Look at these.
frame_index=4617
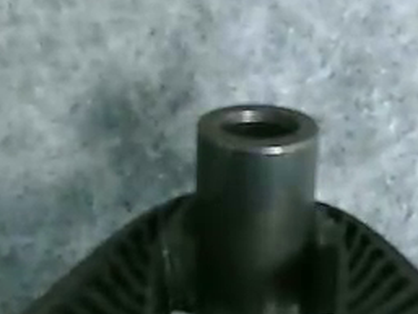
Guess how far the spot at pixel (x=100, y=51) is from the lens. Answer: I'd estimate 15.0 cm.
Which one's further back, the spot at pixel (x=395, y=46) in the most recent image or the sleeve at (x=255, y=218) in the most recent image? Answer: The spot at pixel (x=395, y=46) in the most recent image is deeper.
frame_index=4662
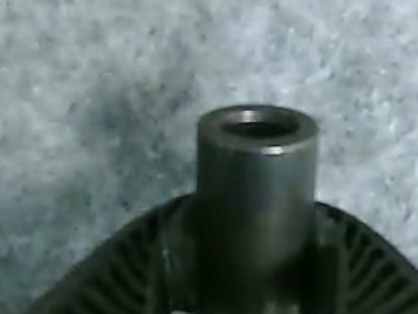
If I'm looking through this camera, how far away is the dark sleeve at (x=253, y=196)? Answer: Close to 10.6 cm.
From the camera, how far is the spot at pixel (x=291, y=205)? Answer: It's roughly 10.8 cm from the lens.
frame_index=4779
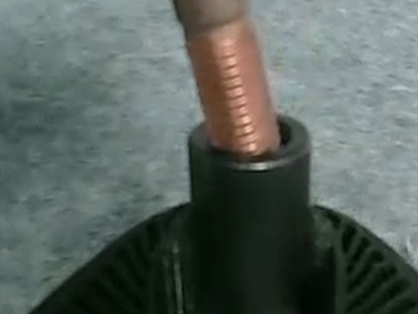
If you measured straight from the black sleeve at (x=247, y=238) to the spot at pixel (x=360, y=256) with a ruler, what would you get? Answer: Estimated: 1.8 cm.
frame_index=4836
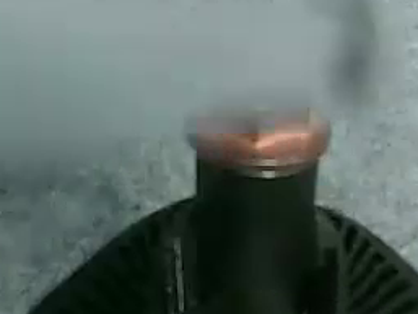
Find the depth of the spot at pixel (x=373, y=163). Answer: Roughly 27.7 cm from the viewpoint.
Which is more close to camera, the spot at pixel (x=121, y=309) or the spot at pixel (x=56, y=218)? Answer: It's the spot at pixel (x=121, y=309).
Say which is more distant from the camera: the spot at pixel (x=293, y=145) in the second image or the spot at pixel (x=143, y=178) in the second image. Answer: The spot at pixel (x=143, y=178) in the second image is further away.
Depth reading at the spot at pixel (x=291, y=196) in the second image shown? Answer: Roughly 10.8 cm from the viewpoint.
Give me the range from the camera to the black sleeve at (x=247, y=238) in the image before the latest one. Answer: I'd estimate 11.0 cm.
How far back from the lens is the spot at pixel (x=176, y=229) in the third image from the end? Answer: The depth is 11.5 cm.
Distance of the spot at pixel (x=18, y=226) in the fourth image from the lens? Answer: 25.2 cm from the camera.
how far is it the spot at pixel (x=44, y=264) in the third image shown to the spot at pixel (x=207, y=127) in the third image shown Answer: 14.3 cm or so.
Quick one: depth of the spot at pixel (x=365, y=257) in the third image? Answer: Maybe 11.0 cm.
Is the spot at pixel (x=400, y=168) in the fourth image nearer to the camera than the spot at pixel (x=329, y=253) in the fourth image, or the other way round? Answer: The spot at pixel (x=329, y=253) in the fourth image is nearer the lens.
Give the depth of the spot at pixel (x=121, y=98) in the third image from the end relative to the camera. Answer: 14.8 cm or so.
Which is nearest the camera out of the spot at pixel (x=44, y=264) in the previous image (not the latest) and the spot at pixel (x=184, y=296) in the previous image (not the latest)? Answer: The spot at pixel (x=184, y=296) in the previous image (not the latest) is closest.
